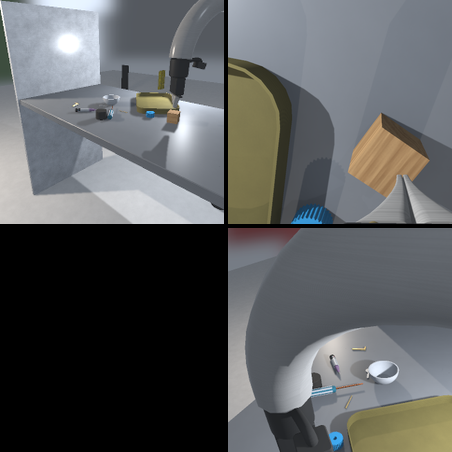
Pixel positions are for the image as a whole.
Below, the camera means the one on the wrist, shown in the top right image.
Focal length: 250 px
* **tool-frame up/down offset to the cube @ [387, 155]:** Up: 1 centimetre.
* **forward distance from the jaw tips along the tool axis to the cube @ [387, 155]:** 2 centimetres.
